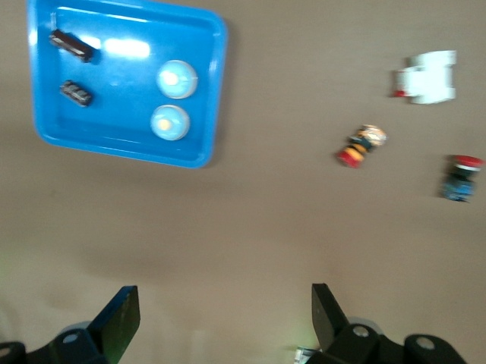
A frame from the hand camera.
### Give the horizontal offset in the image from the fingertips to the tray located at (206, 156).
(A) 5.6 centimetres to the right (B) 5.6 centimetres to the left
(B)

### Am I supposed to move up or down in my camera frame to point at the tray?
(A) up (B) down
(A)

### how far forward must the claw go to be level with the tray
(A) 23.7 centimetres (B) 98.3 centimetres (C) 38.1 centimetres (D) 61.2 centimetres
(C)

